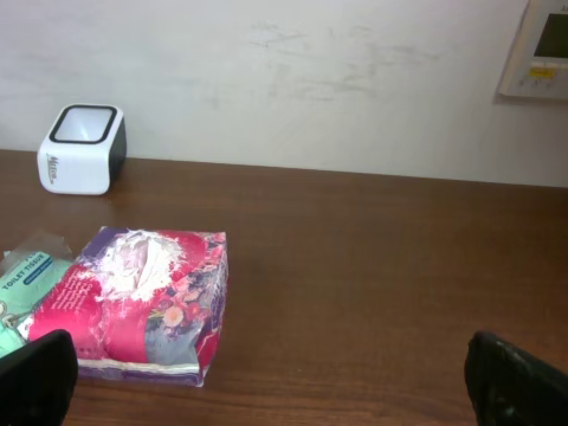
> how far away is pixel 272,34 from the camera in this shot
The camera depth at pixel 272,34 is 21.0 in.
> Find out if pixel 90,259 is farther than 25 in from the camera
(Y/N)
N
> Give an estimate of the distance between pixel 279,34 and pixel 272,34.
Measured in 3D, the distance from pixel 279,34 to pixel 272,34 is 0.4 in.
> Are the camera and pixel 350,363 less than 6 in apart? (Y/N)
N
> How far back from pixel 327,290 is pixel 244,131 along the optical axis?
The additional distance from the camera to pixel 244,131, beyond pixel 327,290, is 8.8 in.
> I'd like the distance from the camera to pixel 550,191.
The picture puts pixel 550,191 at a depth of 25.6 in.
